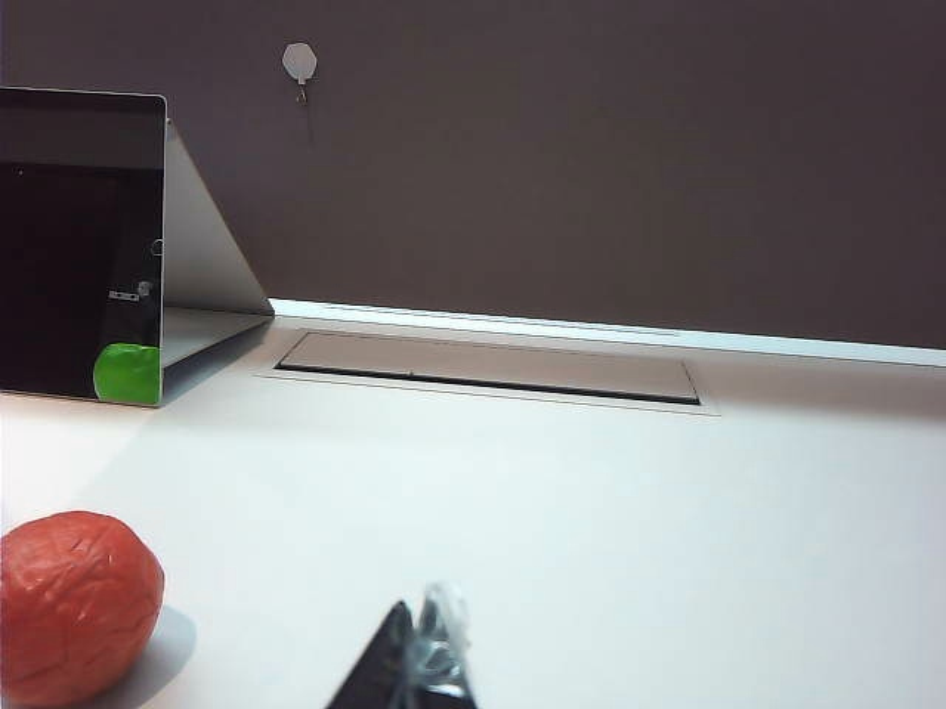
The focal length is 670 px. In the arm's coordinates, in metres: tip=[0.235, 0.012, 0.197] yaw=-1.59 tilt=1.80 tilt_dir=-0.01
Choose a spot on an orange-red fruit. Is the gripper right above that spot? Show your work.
Orange-red fruit: pixel (74, 606)
Spot straight below the gripper: below the picture
Offset right in the picture ≈ -0.145 m
Offset up in the picture ≈ 0.131 m
Picture right, in the arm's axes = (cos(yaw), sin(yaw)) = (cos(-1.59), sin(-1.59)) = (-0.019, -1.000)
Picture up, in the arm's axes = (-sin(yaw), cos(yaw)) = (1.000, -0.019)
Move = offset right · picture right + offset up · picture up = -0.145 · (-0.019, -1.000) + 0.131 · (1.000, -0.019) = (0.134, 0.143) m
Target = tip + move = (0.235, 0.012) + (0.134, 0.143) = (0.369, 0.155) m
Length of the move = √(0.134² + 0.143²) = 0.196 m
Lined up (within 0.02 m)? 0.196 ≥ 0.02, so no
